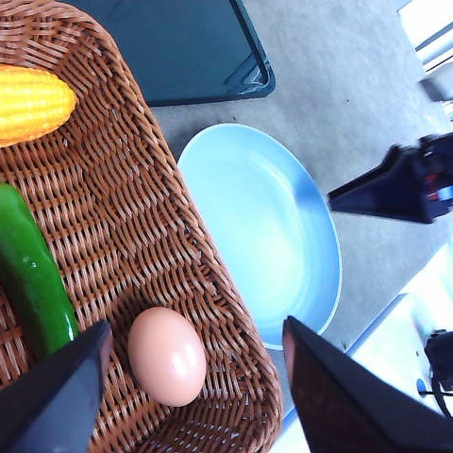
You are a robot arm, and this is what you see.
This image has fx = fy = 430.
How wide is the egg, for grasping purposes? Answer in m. approx. 0.046 m
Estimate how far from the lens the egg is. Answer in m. approx. 0.246 m
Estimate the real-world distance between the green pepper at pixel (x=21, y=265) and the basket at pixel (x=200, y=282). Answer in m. approx. 0.108 m
